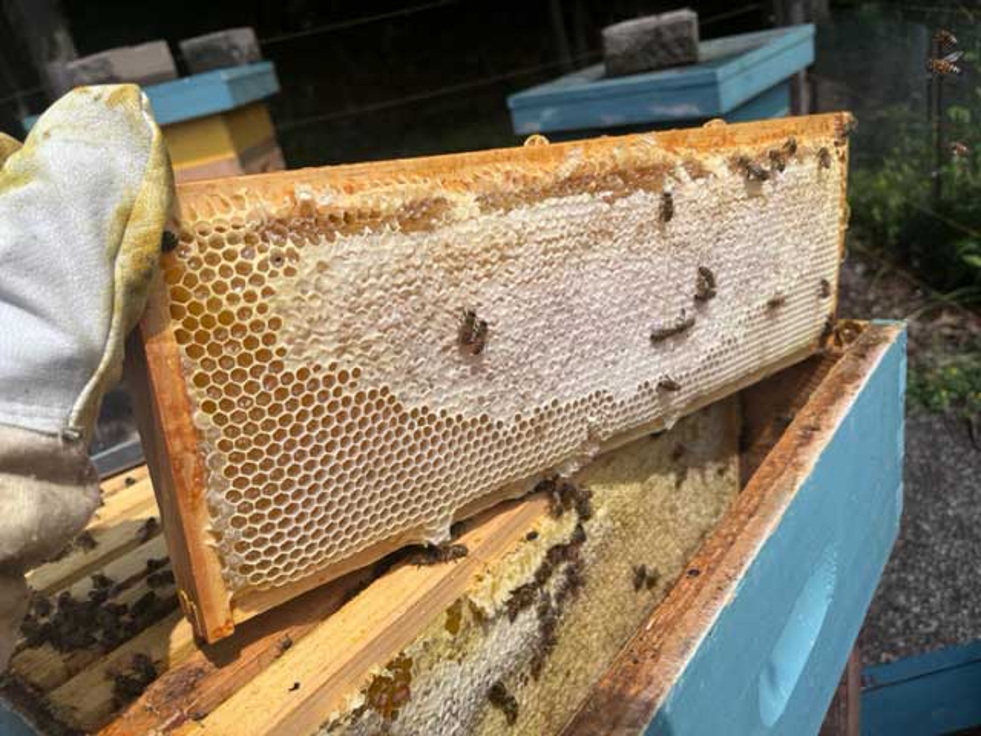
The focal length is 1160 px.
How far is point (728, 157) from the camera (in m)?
0.716
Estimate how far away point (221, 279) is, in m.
0.507
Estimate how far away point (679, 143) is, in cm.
68.4
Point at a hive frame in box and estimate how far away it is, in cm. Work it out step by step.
Pixel: (474, 181)
Endpoints: (149, 445), (848, 126)
Apparent size = sqrt((848 - 149)^2 + (445 - 126)^2) = 768 px
True size: about 36.7 cm
Distance = focal length * true size / apparent size = 1160 * 36.7 / 768 = 55.4 cm
